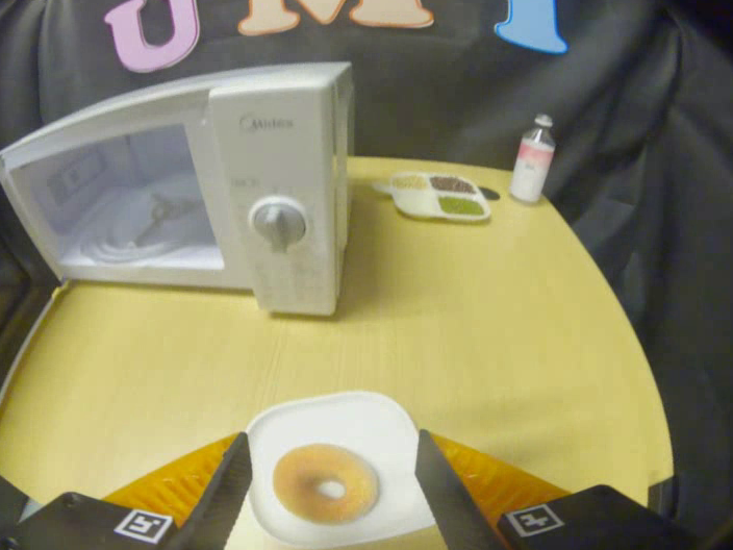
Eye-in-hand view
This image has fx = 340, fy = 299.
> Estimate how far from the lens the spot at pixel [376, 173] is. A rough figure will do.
63 cm
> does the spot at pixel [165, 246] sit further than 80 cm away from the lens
no
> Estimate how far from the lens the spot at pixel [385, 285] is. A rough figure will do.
38 cm
